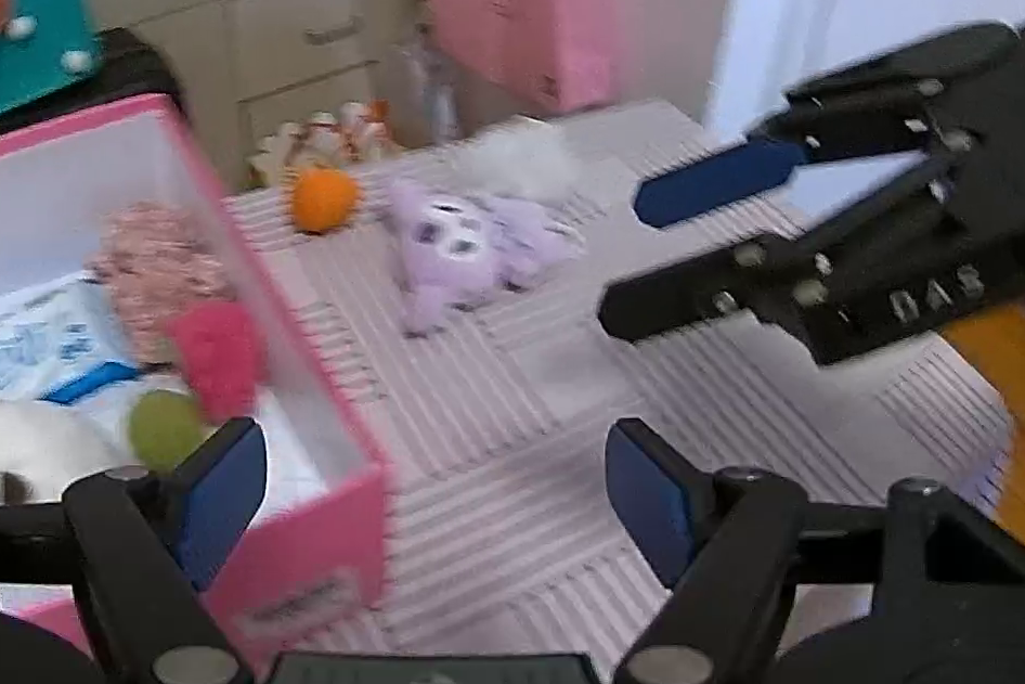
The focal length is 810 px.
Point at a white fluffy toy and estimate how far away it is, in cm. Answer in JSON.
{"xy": [526, 160], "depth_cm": 51.7}
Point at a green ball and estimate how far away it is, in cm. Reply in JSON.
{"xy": [161, 422], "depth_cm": 36.1}
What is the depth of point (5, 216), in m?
0.43
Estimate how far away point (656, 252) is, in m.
0.52
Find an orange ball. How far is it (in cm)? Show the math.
Pixel: (323, 198)
Opposite edges: (288, 200), (361, 200)
Size in pixels = 361 − 288 = 73 px
True size ≈ 4.6 cm
Distance from the camera = focal length × true size / size in pixels = 810 × 4.6 / 73 = 51.0 cm
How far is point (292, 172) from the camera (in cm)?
133.9
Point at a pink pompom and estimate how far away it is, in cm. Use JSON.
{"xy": [217, 345], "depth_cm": 38.3}
